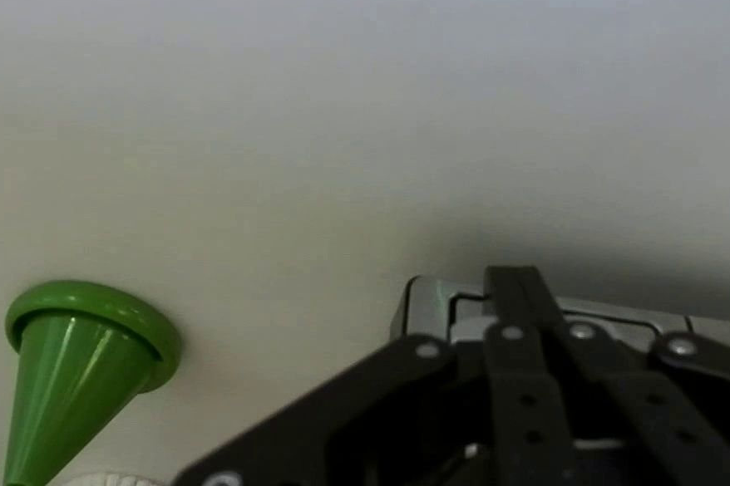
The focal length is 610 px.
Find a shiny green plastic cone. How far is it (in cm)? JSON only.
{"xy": [82, 369], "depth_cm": 24.3}
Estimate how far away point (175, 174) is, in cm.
20.1
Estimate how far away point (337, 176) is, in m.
0.196
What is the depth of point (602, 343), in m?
0.124
